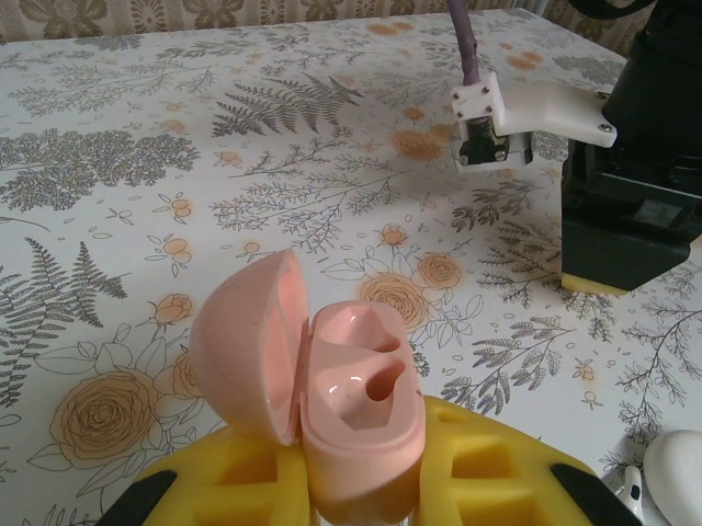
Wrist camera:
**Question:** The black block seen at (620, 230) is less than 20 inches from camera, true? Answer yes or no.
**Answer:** Yes

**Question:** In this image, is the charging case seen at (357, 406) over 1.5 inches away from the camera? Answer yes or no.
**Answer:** Yes

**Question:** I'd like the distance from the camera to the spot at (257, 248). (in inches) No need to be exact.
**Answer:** 10

